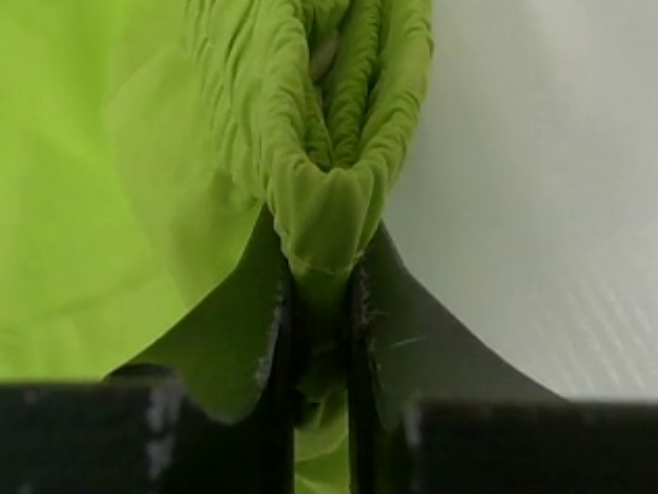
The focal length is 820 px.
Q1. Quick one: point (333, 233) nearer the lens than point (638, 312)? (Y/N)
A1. Y

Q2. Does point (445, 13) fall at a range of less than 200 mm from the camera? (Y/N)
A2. N

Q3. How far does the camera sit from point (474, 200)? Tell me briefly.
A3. Its depth is about 238 mm.

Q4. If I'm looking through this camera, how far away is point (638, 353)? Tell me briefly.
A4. Roughly 220 mm from the viewpoint.

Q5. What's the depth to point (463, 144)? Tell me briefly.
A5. Somewhere near 241 mm.

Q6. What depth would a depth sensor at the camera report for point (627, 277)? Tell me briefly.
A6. Its depth is about 223 mm.

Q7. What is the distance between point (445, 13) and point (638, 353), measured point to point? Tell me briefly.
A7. Somewhere around 116 mm.

